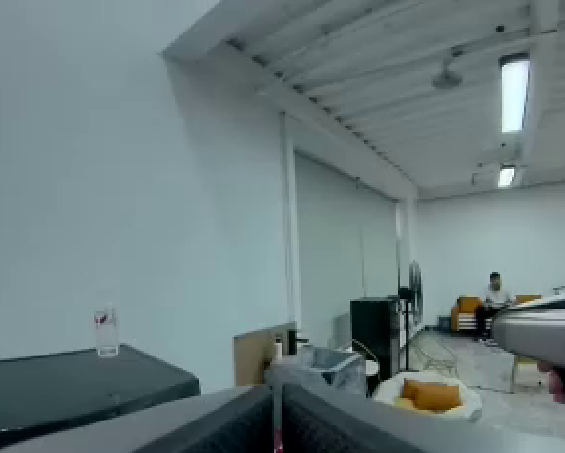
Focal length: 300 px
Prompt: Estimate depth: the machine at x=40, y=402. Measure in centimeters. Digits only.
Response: 48.0

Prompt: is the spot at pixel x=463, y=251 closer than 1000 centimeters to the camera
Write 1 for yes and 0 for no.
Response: 1

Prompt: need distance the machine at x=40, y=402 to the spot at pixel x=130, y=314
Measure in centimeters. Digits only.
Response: 88.9

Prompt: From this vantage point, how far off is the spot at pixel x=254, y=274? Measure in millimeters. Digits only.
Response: 2085

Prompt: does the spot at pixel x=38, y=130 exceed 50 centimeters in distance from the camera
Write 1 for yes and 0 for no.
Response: 1

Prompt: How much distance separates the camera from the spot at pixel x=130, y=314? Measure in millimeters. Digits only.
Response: 1340

